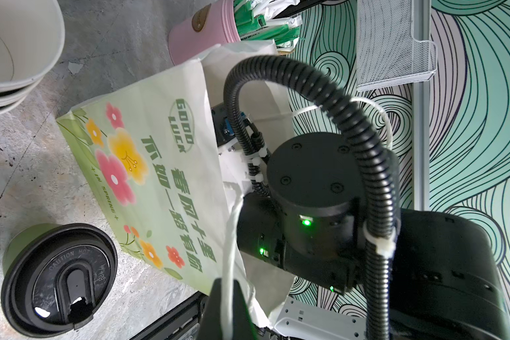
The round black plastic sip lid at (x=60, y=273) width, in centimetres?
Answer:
8.1
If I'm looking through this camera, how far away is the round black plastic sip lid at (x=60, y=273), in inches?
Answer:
7.5
